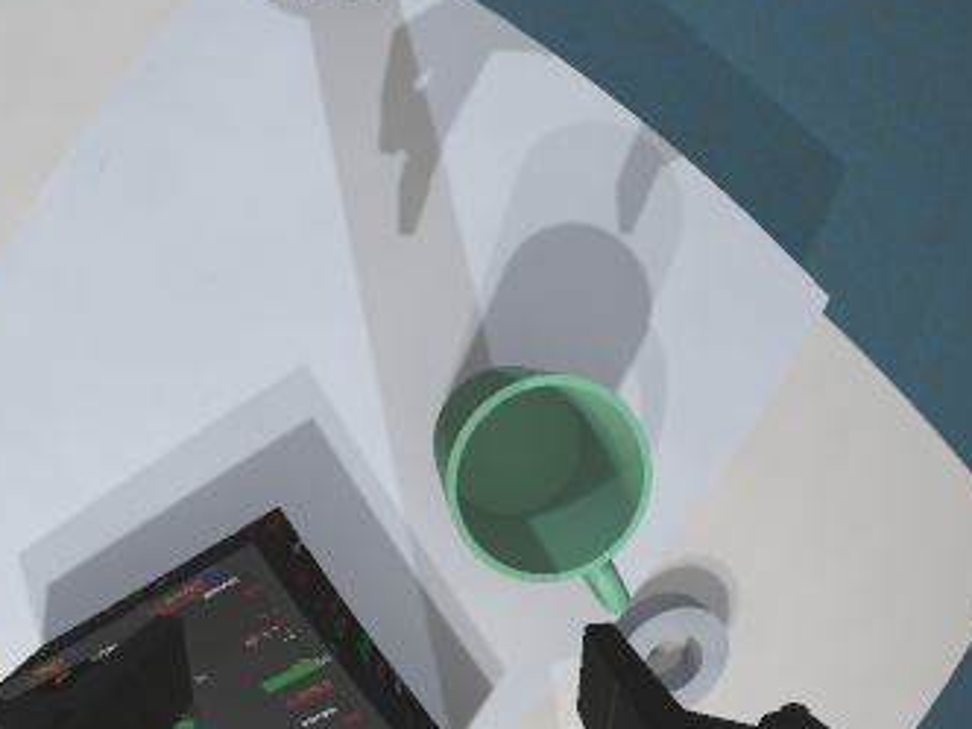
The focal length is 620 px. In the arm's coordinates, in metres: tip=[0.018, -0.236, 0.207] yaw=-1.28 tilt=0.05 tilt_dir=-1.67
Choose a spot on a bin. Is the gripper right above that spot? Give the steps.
Bin: pixel (264, 724)
Spot straight below the gripper: (390, 494)
Error right in the image ≈ -0.064 m
Error up in the image ≈ -0.120 m
Image right, in the arm's axes = (cos(yaw), sin(yaw)) = (cos(-1.28), sin(-1.28)) = (0.287, -0.958)
Image up, in the arm's axes = (-sin(yaw), cos(yaw)) = (0.958, 0.287)
Move = error right * image right + error up * image up = -0.064 * (0.287, -0.958) + (-0.120) * (0.958, 0.287) = (-0.133, 0.027) m
Target = tip + move = (0.018, -0.236) + (-0.133, 0.027) = (-0.115, -0.209) m
Length of the move = sqrt((-0.133)^2 + 0.027^2) = 0.136 m
Lined up (within 0.02 m)? 0.136 >= 0.02, so no
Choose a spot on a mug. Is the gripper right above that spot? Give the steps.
Mug: pixel (543, 475)
Spot straight below the gripper: (390, 494)
Error right in the image ≈ 0.066 m
Error up in the image ≈ 0.008 m
Image right, in the arm's axes = (cos(yaw), sin(yaw)) = (cos(-1.28), sin(-1.28)) = (0.287, -0.958)
Image up, in the arm's axes = (-sin(yaw), cos(yaw)) = (0.958, 0.287)
Move = error right * image right + error up * image up = 0.066 * (0.287, -0.958) + 0.008 * (0.958, 0.287) = (0.027, -0.061) m
Target = tip + move = (0.018, -0.236) + (0.027, -0.061) = (0.045, -0.297) m
Length of the move = sqrt(0.027^2 + (-0.061)^2) = 0.067 m
Lined up (within 0.02 m)? 0.067 >= 0.02, so no
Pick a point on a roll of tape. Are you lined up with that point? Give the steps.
Roll of tape: pixel (695, 657)
Spot straight below the gripper: (390, 494)
Error right in the image ≈ 0.148 m
Error up in the image ≈ -0.088 m
Image right, in the arm's axes = (cos(yaw), sin(yaw)) = (cos(-1.28), sin(-1.28)) = (0.287, -0.958)
Image up, in the arm's axes = (-sin(yaw), cos(yaw)) = (0.958, 0.287)
Move = error right * image right + error up * image up = 0.148 * (0.287, -0.958) + (-0.088) * (0.958, 0.287) = (-0.042, -0.167) m
Target = tip + move = (0.018, -0.236) + (-0.042, -0.167) = (-0.024, -0.403) m
Length of the move = sqrt((-0.042)^2 + (-0.167)^2) = 0.172 m
Lined up (within 0.02 m)? 0.172 >= 0.02, so no
